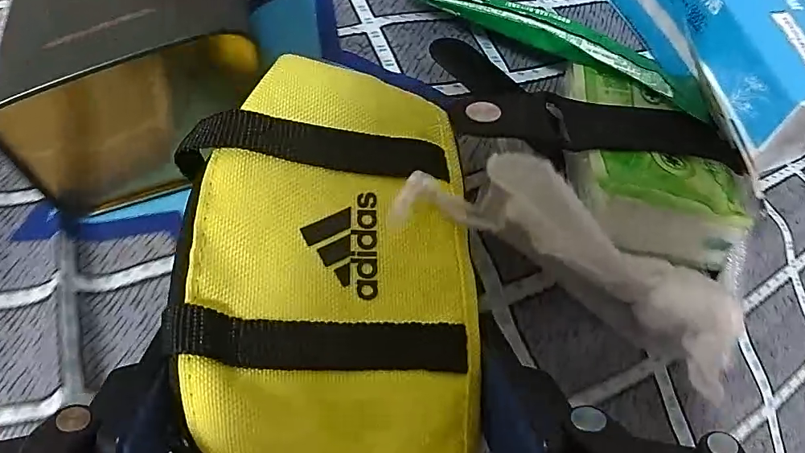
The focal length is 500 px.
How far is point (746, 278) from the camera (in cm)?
12.9
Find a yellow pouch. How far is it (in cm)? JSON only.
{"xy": [322, 334], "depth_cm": 9.4}
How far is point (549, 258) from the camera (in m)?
0.118
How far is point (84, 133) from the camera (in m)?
0.125
